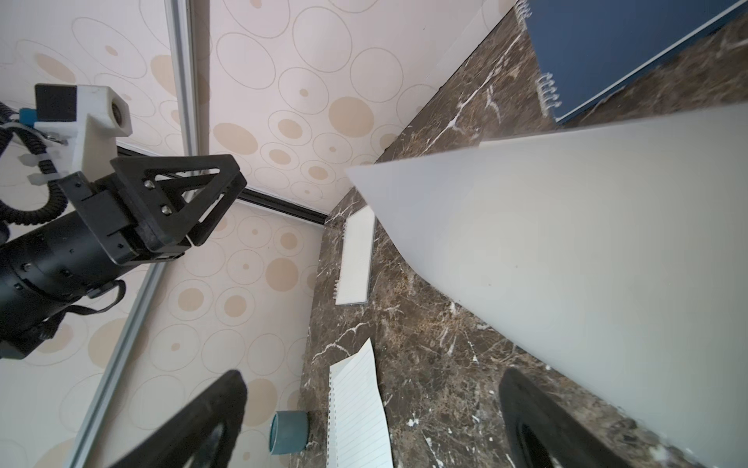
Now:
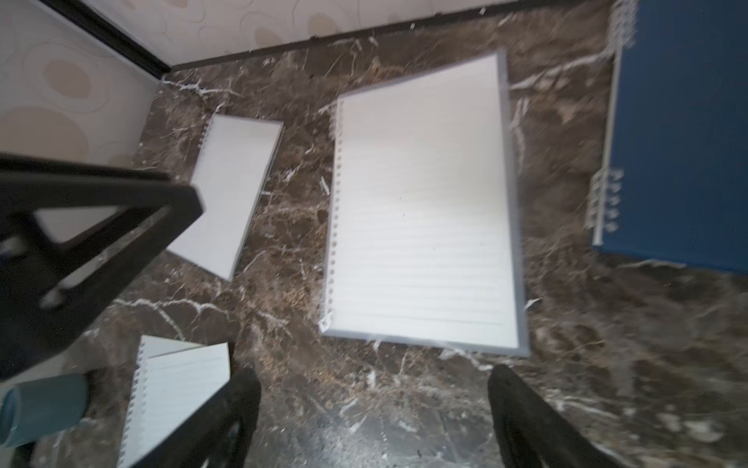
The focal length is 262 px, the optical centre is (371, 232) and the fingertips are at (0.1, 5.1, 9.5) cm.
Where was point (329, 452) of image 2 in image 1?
[440, 377]
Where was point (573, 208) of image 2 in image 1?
[537, 115]
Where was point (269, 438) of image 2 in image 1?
[403, 392]
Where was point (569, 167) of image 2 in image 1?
[527, 95]
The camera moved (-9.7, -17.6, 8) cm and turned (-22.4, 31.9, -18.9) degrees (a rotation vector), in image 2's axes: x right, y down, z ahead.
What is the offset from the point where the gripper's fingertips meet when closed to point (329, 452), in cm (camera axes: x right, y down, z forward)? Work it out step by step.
In image 1: (440, 377)
Lens distortion: small
With the camera's turn undone = (440, 377) rotated by (22.4, -31.9, 18.9) degrees = (260, 255)
Shift in y = 255 - 452 = -197 px
Pixels from centre = 255 - 232 = 23 px
Depth = (focal length · move down - pixels from centre · move ahead) / shift = (262 · (-17.6) - 23 · 8) / (-197) = (-4611.2 - 184) / (-197) = -4795.2 / (-197) = 24.3 cm
Right of the camera ≈ -4.0 cm
Down from the camera ≈ 19.0 cm
From the fingertips = (right, down, depth) - fingertips = (-4.0, 19.0, 24.3) - (0.1, 5.1, 9.5) = (-4.1, 13.9, 14.8) cm
Is that point where the fingertips would close? no
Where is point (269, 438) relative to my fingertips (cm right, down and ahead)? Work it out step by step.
In image 1: (403, 392)
Lens distortion: small
With the camera's turn undone = (403, 392) rotated by (22.4, -31.9, 18.9) degrees = (218, 262)
Shift in y = 262 - 438 = -176 px
Pixels from centre = 262 - 232 = 30 px
Depth = (focal length · move down - pixels from centre · move ahead) / shift = (262 · (-17.6) - 30 · 8) / (-176) = (-4611.2 - 240) / (-176) = -4851.2 / (-176) = 27.6 cm
Right of the camera ≈ -10.9 cm
Down from the camera ≈ 20.3 cm
From the fingertips = (right, down, depth) - fingertips = (-10.9, 20.3, 27.6) - (0.1, 5.1, 9.5) = (-11.0, 15.2, 18.1) cm
Is that point where the fingertips would close? no
